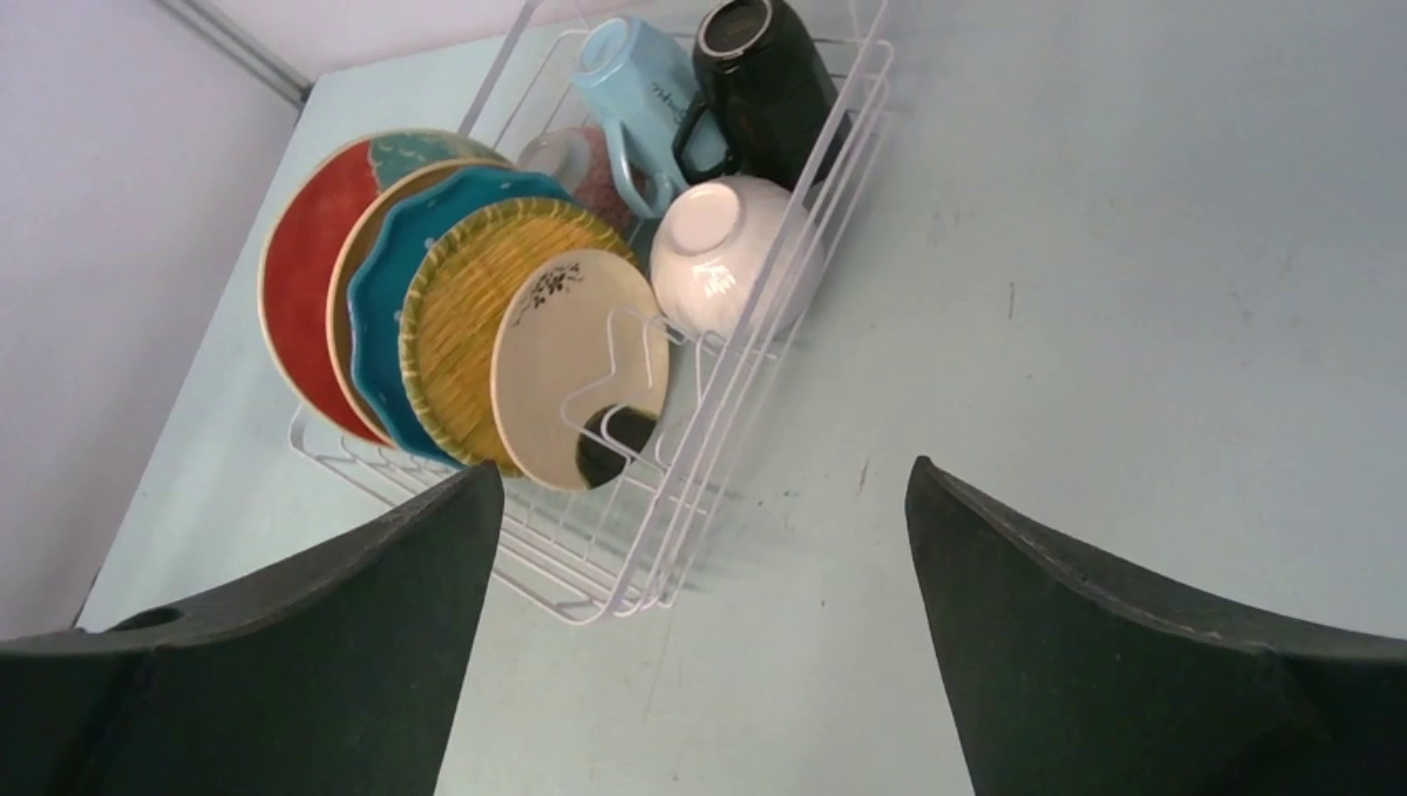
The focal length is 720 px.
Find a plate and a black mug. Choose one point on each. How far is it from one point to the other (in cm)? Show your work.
Plate: at (569, 385), depth ≈ 44.9 cm
Black mug: at (759, 67), depth ≈ 42.0 cm
Gap across the image ≈ 22.0 cm
Depth gap = 44.9 - 42.0 = 2.9 cm
Straight-line distance = sqrt(gap across the image^2 + depth gap^2) = sqrt(22.0^2 + 2.9^2) = 22.2 cm
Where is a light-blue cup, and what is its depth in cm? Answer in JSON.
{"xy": [632, 78], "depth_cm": 46.9}
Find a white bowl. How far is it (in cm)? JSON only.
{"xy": [720, 224], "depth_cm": 43.3}
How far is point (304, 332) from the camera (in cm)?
42.0
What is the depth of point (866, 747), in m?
0.383
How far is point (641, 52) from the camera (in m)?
0.463
